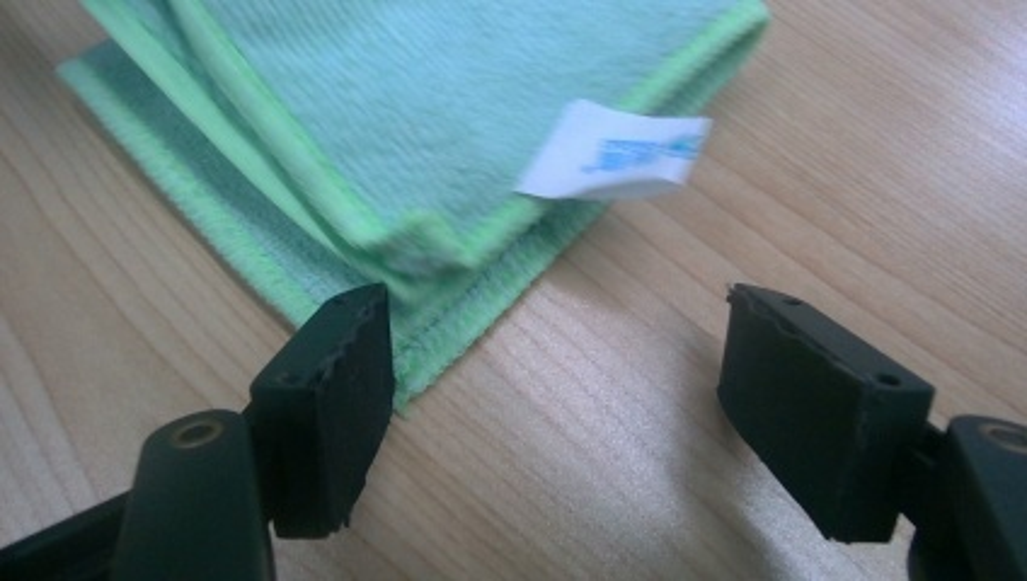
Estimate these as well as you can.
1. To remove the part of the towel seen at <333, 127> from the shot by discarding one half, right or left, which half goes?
left
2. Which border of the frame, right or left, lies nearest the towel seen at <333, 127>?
left
